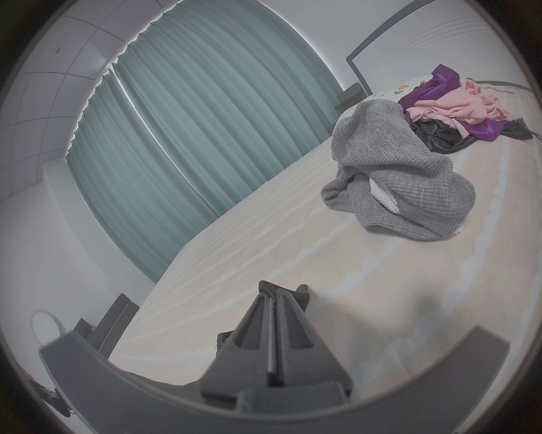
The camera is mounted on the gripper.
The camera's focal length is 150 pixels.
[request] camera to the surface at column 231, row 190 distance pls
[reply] 132.4 centimeters
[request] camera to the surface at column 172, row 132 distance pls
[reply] 108.0 centimeters
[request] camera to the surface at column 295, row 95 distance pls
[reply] 107.2 centimeters
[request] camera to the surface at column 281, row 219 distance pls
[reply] 34.5 centimeters
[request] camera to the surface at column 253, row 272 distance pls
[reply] 24.4 centimeters
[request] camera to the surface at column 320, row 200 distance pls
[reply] 29.9 centimeters
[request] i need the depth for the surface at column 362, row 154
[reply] 14.2 centimeters
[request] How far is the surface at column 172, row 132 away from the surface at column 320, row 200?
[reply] 147.5 centimeters
